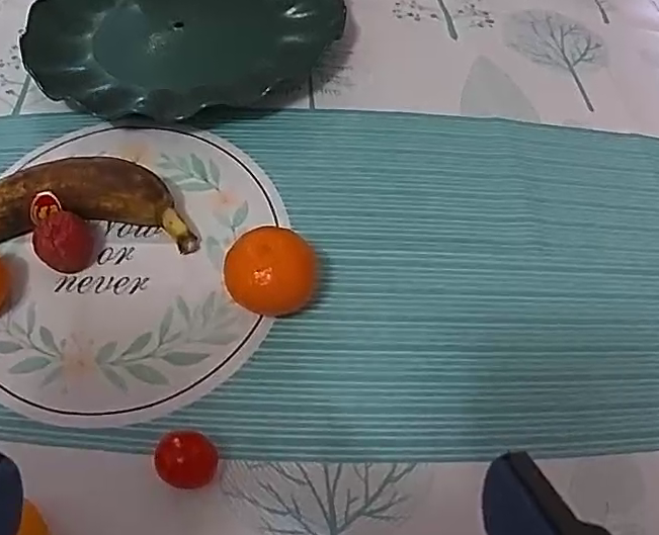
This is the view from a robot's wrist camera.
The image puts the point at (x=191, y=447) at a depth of 259 millimeters.
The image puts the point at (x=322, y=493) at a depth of 274 millimeters.
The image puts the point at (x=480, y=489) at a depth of 278 millimeters.
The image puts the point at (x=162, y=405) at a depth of 290 millimeters.
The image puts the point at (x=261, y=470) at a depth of 277 millimeters.
